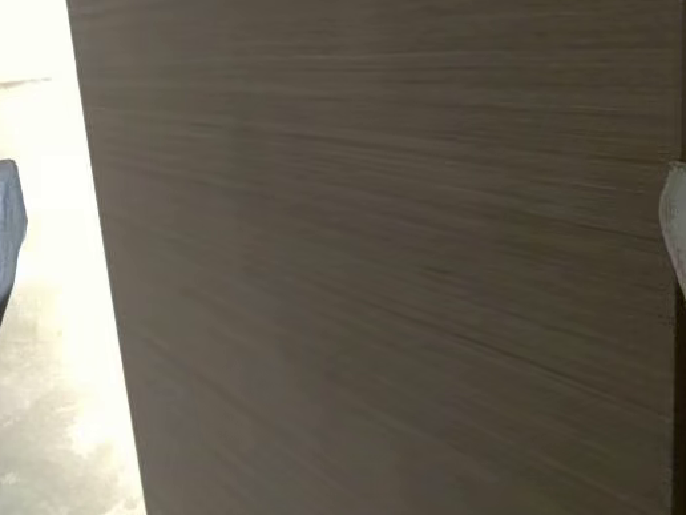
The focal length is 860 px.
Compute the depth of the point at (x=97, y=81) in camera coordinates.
That's 31.9 cm.
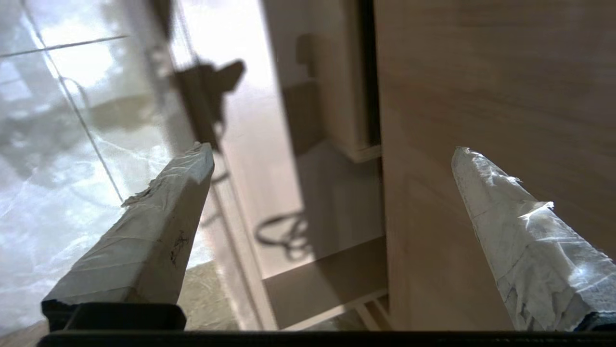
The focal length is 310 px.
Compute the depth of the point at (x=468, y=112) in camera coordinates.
That's 21.5 cm.
